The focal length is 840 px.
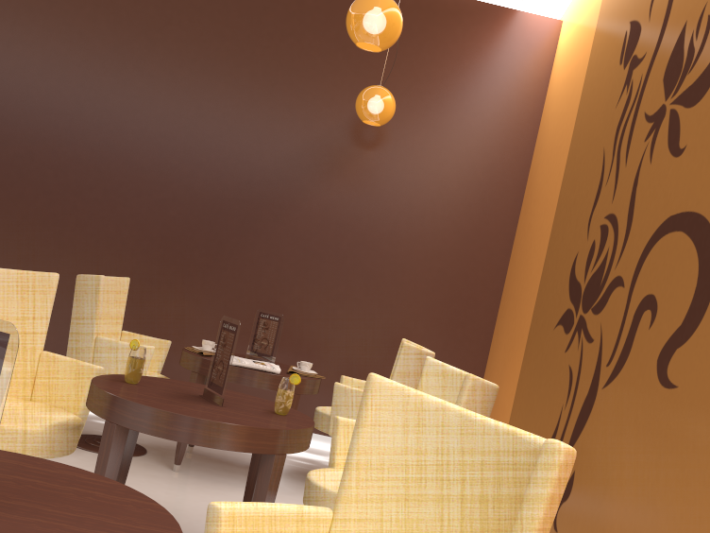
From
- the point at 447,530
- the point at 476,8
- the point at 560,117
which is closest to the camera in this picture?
the point at 447,530

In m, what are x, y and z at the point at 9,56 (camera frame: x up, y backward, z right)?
(1.55, -6.34, -2.54)

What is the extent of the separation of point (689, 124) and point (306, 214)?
4.07 meters

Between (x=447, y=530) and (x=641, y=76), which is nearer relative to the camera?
(x=447, y=530)

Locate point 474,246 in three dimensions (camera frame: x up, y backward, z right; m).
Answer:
(0.16, -6.72, 0.96)

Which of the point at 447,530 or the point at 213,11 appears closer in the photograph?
the point at 447,530

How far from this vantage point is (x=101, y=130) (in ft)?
21.4

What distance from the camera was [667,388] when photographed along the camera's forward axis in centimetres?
260

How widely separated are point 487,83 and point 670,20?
129 inches

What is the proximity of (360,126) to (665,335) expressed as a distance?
437cm

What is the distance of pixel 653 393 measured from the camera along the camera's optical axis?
8.88ft

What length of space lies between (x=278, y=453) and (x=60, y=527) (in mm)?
1568

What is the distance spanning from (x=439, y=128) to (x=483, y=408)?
3954mm

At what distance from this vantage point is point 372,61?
6782mm

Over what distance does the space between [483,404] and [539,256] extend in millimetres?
2418

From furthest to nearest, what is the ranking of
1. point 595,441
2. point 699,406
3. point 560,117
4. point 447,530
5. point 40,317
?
1. point 560,117
2. point 40,317
3. point 595,441
4. point 699,406
5. point 447,530

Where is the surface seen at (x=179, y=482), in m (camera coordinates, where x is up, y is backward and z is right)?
(-1.19, -4.66, -0.97)

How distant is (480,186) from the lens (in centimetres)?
674

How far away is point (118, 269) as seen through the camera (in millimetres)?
6549

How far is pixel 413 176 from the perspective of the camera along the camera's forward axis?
6750 mm

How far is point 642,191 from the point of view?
3.38 meters

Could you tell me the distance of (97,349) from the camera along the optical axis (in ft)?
15.9

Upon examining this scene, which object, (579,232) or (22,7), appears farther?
(22,7)
